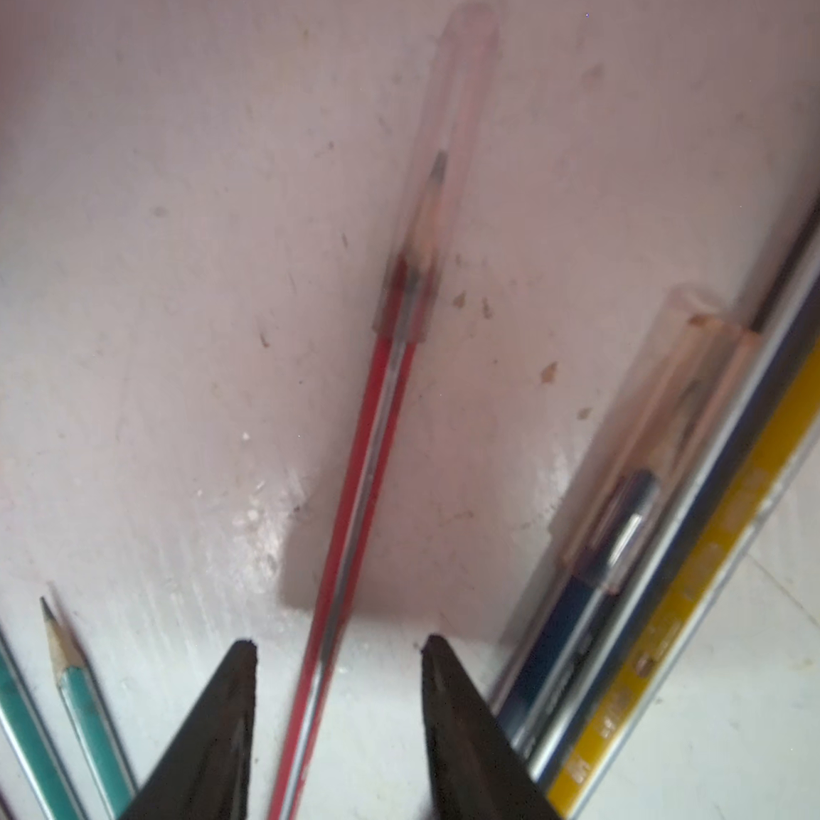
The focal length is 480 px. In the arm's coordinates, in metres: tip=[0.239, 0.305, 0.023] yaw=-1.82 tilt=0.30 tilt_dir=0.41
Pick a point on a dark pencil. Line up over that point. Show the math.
Dark pencil: pixel (562, 632)
Going straight down, the gripper lands at: (357, 618)
Offset right in the picture ≈ 0.042 m
Offset up in the picture ≈ 0.006 m (measured in the arm's xy plane; from this camera angle, the point appears below the landing spot)
Picture right, in the arm's axes = (cos(yaw), sin(yaw)) = (cos(-1.82), sin(-1.82)) = (-0.247, -0.969)
Picture up, in the arm's axes = (-sin(yaw), cos(yaw)) = (0.969, -0.247)
Move = offset right · picture right + offset up · picture up = 0.042 · (-0.247, -0.969) + 0.006 · (0.969, -0.247) = (-0.005, -0.042) m
New position = tip + move = (0.239, 0.305) + (-0.005, -0.042) = (0.234, 0.263) m
Distance to move = √((-0.005)² + (-0.042)²) = 0.042 m
Lined up already (within 0.02 m)? 0.042 ≥ 0.02, so no
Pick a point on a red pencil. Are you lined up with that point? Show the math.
Red pencil: pixel (352, 498)
Going straight down, the gripper lands at: (357, 618)
Offset right in the picture ≈ -0.002 m
Offset up in the picture ≈ 0.027 m
Picture right, in the arm's axes = (cos(yaw), sin(yaw)) = (cos(-1.82), sin(-1.82)) = (-0.247, -0.969)
Picture up, in the arm's axes = (-sin(yaw), cos(yaw)) = (0.969, -0.247)
Move = offset right · picture right + offset up · picture up = -0.002 · (-0.247, -0.969) + 0.027 · (0.969, -0.247) = (0.027, -0.005) m
New position = tip + move = (0.239, 0.305) + (0.027, -0.005) = (0.266, 0.300) m
Distance to move = √(0.027² + (-0.005)²) = 0.027 m
Lined up (within 0.02 m)? 0.027 ≥ 0.02, so no
